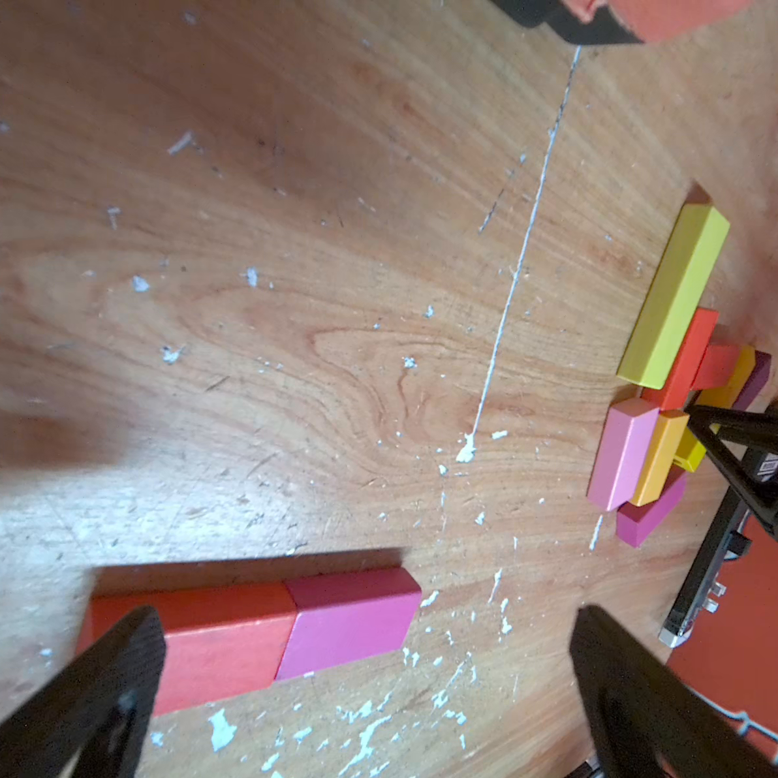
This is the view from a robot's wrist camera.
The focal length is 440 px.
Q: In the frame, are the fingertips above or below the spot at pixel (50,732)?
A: above
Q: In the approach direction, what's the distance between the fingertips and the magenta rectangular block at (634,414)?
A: 14.7 cm
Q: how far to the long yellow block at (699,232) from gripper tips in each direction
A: right 16.7 cm, then up 5.0 cm, then forward 16.4 cm
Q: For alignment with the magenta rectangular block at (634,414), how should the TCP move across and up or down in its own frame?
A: right 15.0 cm, then down 3.9 cm
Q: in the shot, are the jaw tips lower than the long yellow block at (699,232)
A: yes
